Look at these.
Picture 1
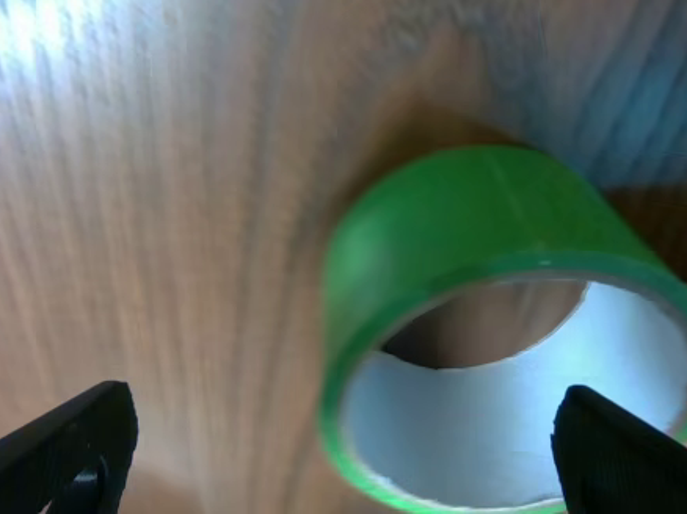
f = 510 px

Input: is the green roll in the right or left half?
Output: right
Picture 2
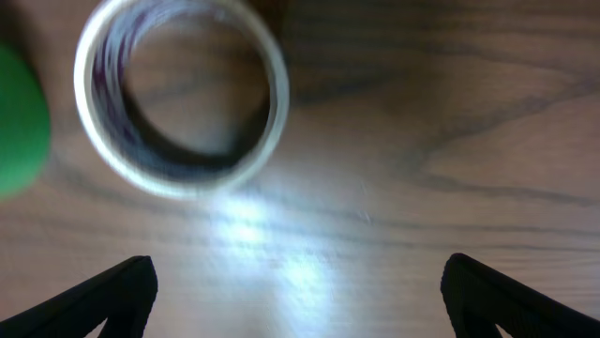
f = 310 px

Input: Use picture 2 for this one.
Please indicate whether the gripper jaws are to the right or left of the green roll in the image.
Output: right
